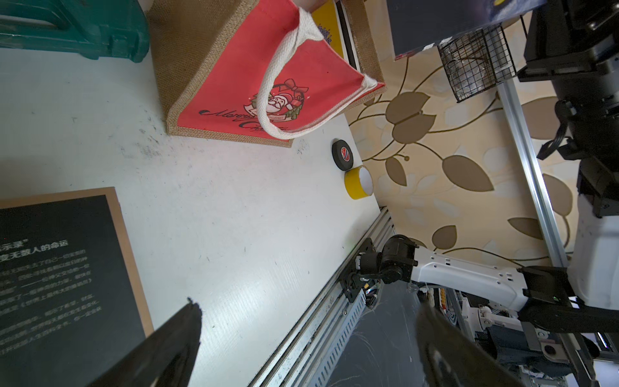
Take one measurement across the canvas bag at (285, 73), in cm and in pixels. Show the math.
Actual size: about 34.2 cm
Edge pixels: (155, 73), (379, 73)
Apparent size = 379 - 155 = 224 px
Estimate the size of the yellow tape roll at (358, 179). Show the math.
Actual size: about 8.5 cm
Edge pixels: (353, 168), (363, 197)
Apparent size = sqrt((363 - 353)^2 + (197 - 168)^2) = 31 px
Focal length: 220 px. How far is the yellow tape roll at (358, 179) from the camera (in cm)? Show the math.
Distance = focal length * actual size / apparent size = 220 * 8.5 / 31 = 60.3 cm
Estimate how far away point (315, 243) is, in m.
0.488
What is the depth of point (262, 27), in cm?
20.2
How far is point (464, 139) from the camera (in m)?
0.638
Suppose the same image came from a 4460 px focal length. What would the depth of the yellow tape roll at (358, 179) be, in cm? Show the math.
Distance = focal length * actual size / apparent size = 4460 * 8.5 / 31 = 1222.9 cm
